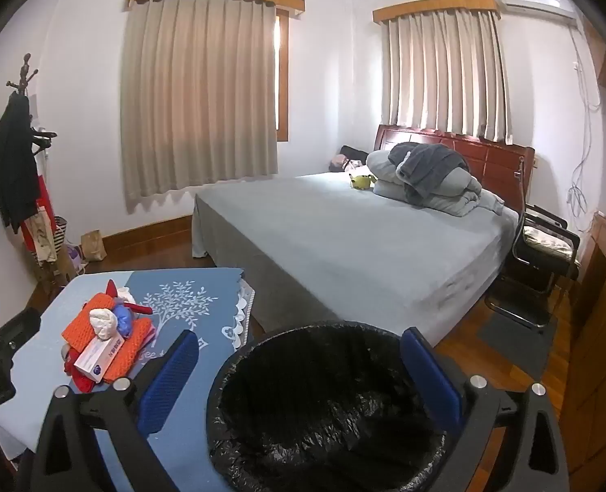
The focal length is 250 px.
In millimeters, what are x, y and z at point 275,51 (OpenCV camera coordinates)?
(-292, -2139, 2109)

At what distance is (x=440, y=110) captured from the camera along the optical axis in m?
1.94

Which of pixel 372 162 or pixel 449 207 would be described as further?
pixel 372 162

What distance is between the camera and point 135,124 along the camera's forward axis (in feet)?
5.27

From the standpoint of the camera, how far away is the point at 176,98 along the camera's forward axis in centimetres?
173.1

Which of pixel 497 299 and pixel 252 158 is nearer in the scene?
pixel 497 299

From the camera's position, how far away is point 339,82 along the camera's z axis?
273.6 cm

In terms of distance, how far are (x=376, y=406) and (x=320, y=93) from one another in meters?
3.15

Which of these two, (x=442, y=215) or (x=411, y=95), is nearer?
(x=442, y=215)

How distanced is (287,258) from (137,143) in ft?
6.18

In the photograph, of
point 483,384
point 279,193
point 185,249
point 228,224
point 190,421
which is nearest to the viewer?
point 483,384

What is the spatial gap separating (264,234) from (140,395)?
0.95 metres

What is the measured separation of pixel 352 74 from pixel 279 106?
50.62 inches

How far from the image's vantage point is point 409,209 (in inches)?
53.42

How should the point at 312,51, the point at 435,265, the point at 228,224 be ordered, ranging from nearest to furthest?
the point at 435,265
the point at 228,224
the point at 312,51

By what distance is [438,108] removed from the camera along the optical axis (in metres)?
1.94

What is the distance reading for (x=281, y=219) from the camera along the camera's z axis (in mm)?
1125

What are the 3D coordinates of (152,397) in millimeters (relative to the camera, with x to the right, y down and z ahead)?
(-55, 54, 66)

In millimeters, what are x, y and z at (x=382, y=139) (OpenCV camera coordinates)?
(939, -1269, 2668)

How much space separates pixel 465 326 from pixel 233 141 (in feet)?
7.81

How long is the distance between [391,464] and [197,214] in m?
1.93

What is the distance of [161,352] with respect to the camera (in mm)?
366

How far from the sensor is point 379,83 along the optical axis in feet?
8.19
